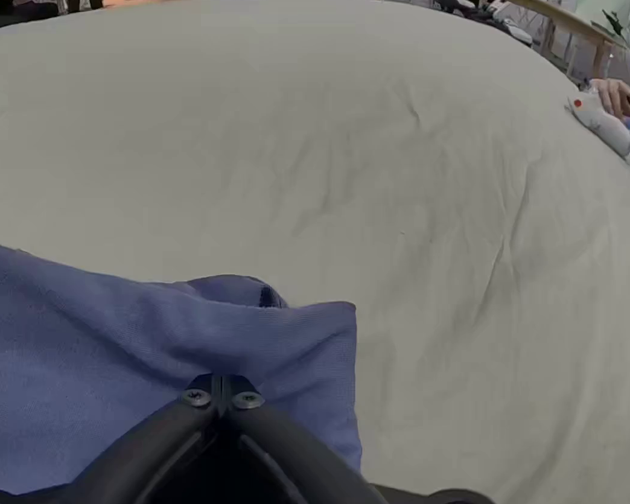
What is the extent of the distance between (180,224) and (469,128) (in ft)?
0.858

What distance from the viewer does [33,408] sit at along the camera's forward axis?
84mm

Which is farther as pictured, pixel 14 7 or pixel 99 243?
pixel 14 7

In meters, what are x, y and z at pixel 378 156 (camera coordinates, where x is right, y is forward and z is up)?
(0.046, 0.233, 0.065)

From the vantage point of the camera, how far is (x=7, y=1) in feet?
2.921

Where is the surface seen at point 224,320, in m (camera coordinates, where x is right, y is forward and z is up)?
(-0.031, 0.114, -0.024)

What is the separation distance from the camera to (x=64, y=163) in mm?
189

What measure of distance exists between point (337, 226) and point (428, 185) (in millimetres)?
78

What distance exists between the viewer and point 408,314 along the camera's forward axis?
155 mm

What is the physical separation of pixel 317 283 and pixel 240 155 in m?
0.107

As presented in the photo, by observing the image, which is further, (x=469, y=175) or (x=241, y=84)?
(x=241, y=84)

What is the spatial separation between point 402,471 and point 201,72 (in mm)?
362

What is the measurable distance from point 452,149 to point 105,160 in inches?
10.19

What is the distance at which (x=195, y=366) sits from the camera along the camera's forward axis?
0.109 m

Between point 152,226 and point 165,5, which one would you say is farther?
point 165,5

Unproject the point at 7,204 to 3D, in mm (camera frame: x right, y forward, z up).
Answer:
(-194, 156, 28)

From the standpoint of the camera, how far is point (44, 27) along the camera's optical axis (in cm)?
51.3

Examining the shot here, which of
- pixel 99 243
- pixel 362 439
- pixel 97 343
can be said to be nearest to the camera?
pixel 97 343

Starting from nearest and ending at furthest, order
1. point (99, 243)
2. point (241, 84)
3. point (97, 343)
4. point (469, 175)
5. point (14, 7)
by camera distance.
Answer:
point (97, 343)
point (99, 243)
point (469, 175)
point (241, 84)
point (14, 7)

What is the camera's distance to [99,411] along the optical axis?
94mm

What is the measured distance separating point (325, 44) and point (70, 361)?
45.8cm

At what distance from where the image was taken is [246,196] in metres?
0.189

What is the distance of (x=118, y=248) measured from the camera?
0.151m
